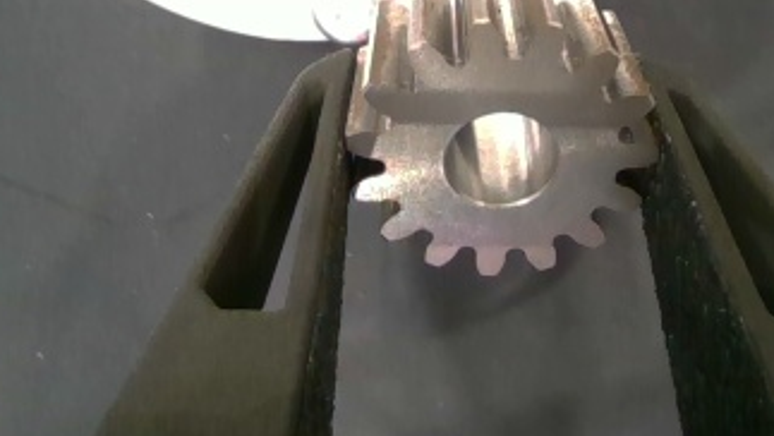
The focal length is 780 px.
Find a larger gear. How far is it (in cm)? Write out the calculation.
Pixel: (502, 104)
Edge pixels: (349, 131), (651, 94)
Size in pixels = √((651 - 349)² + (131 - 94)²) = 304 px
True size ≈ 3.9 cm
Depth = focal length × true size / size in pixels = 780 × 3.9 / 304 = 10.0 cm
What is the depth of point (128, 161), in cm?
19.3
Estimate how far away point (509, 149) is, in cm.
11.2
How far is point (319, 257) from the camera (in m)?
0.08
